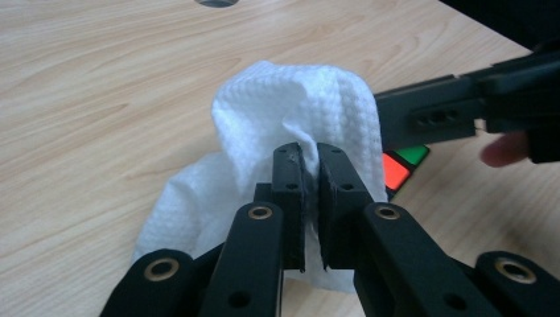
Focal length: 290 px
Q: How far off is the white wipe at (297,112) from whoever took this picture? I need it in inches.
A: 3.5 in
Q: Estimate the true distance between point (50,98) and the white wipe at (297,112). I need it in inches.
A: 7.8 in
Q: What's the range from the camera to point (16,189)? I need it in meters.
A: 0.156 m
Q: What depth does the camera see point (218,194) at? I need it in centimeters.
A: 11.1 cm
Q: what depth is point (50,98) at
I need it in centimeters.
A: 19.6 cm
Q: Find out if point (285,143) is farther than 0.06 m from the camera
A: yep
